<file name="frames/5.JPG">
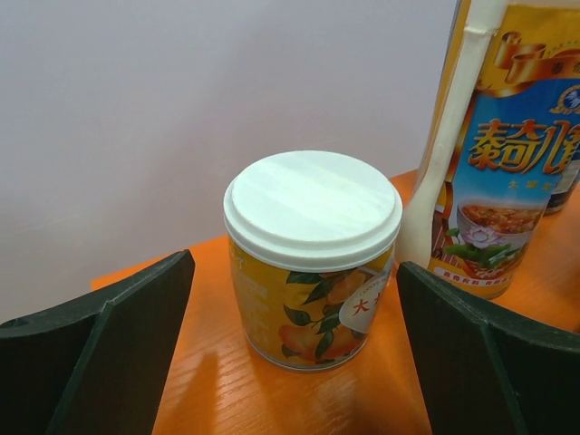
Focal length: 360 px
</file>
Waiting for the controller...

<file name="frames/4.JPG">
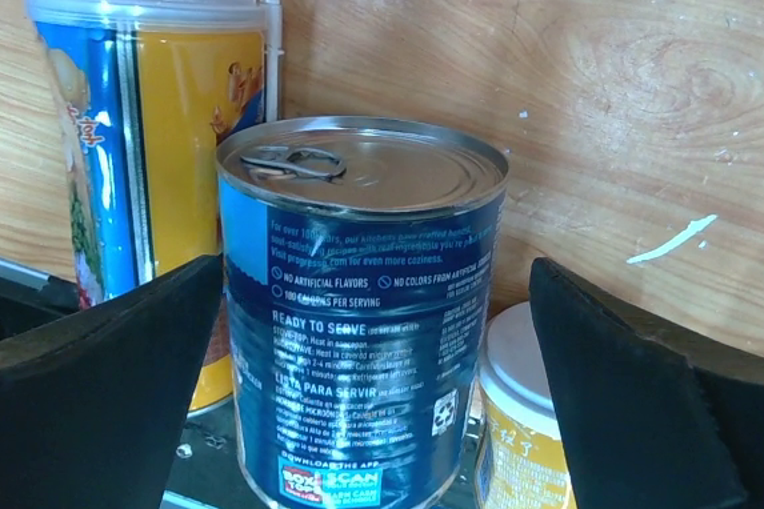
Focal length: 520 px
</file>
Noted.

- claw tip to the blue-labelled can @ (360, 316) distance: 1 inch
